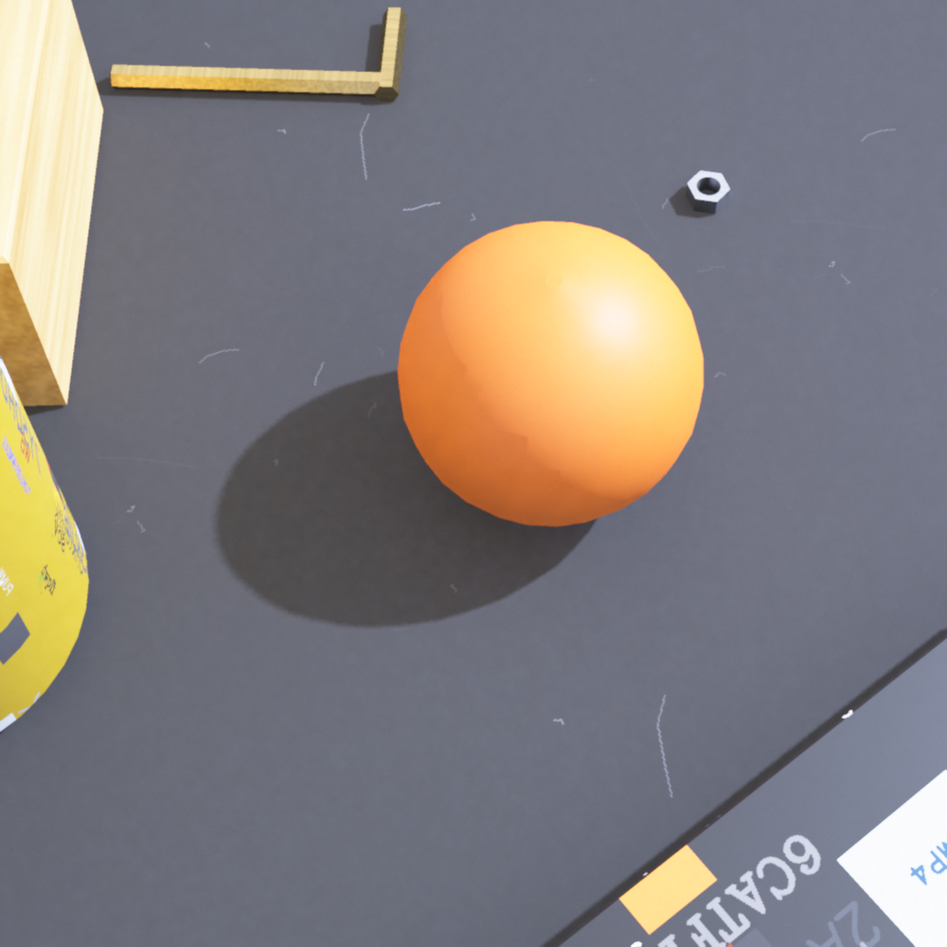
Seen from the camera, the nut located at (707, 184) lies at a depth of 43 cm.
Measured from the camera, the ball located at (550, 373) is 33 cm away.
The camera is separated from the hex key located at (280, 79) by 45 cm.
